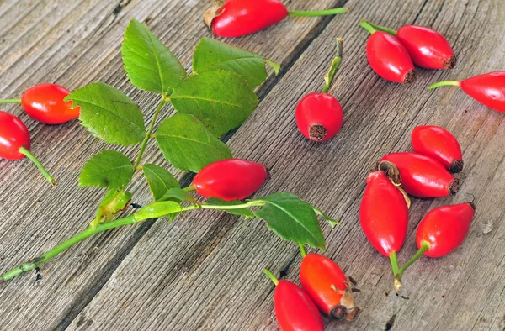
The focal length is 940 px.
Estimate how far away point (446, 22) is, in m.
0.292
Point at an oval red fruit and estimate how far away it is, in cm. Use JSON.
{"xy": [384, 213], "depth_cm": 23.9}
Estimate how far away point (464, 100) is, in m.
0.273
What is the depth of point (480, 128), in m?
0.267
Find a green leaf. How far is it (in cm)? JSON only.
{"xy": [215, 99], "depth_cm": 25.2}
